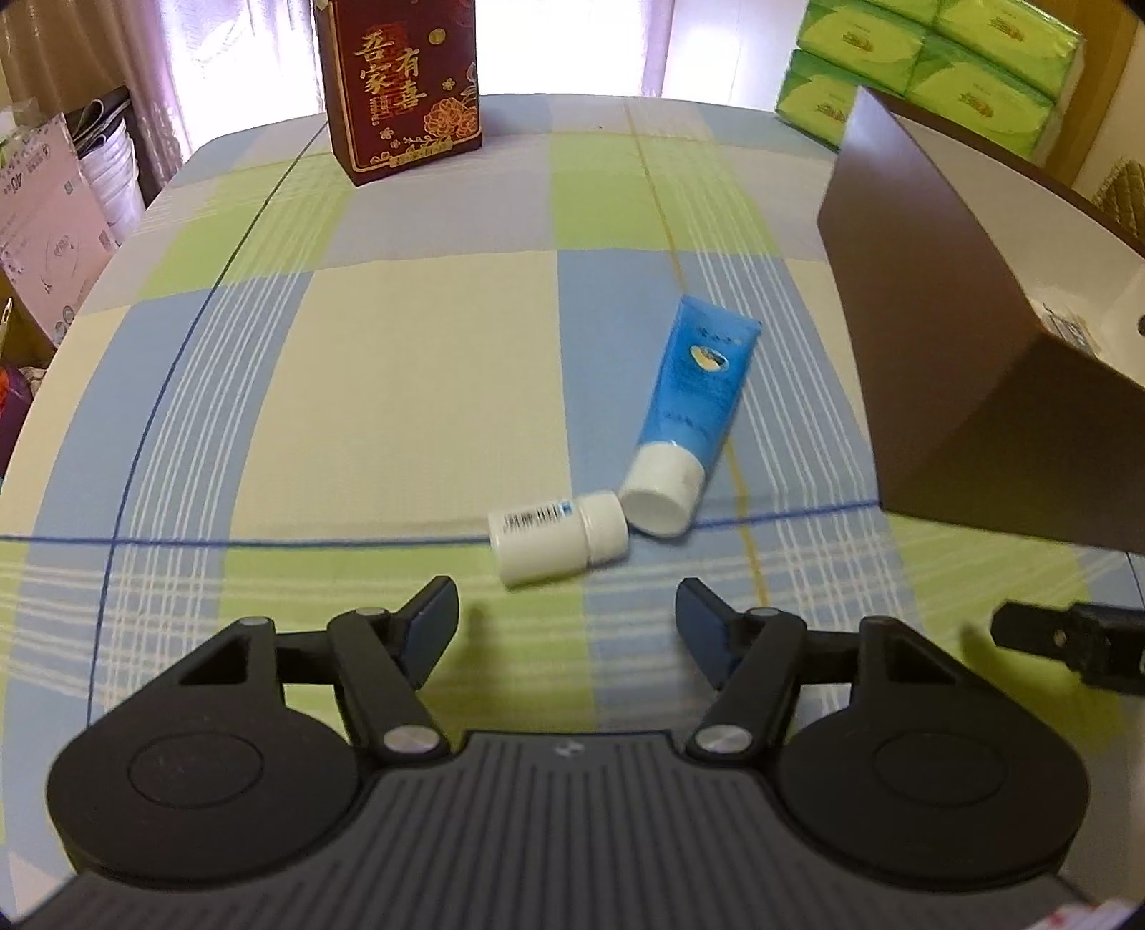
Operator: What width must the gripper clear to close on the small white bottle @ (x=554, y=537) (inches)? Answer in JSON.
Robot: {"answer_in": 1.0}
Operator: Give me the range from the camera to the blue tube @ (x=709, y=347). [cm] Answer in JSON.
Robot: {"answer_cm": 24.4}
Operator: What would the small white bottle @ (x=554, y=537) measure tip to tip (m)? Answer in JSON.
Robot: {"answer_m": 0.046}
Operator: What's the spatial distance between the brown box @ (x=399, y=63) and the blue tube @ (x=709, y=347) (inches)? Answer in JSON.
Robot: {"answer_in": 10.3}
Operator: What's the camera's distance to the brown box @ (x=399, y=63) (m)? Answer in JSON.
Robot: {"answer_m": 0.256}
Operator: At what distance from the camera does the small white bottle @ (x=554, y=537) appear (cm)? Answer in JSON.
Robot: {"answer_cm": 17.9}
